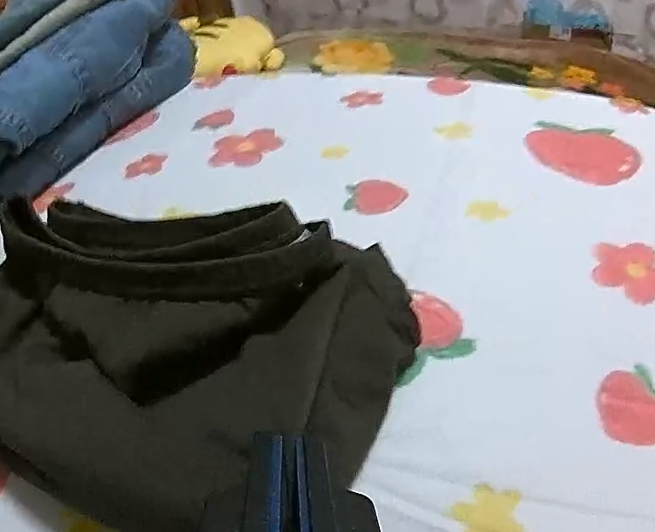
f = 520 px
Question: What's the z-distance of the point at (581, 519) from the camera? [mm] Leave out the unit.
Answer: 148

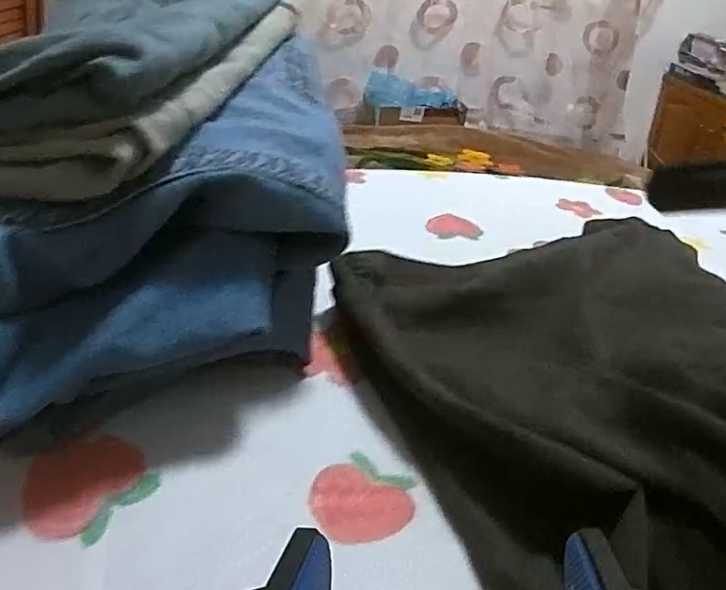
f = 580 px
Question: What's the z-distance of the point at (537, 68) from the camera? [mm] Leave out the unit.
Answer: 2177

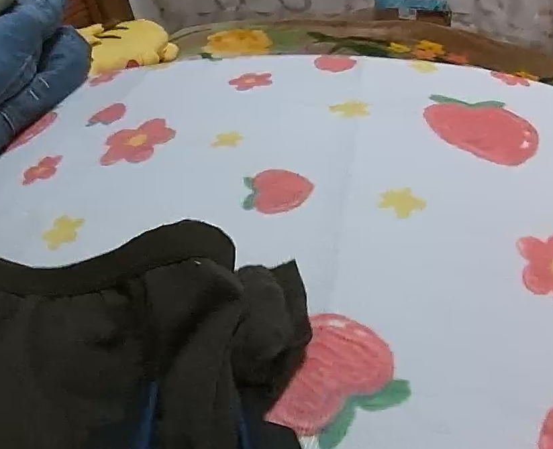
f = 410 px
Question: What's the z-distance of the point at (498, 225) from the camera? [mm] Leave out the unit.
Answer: 184

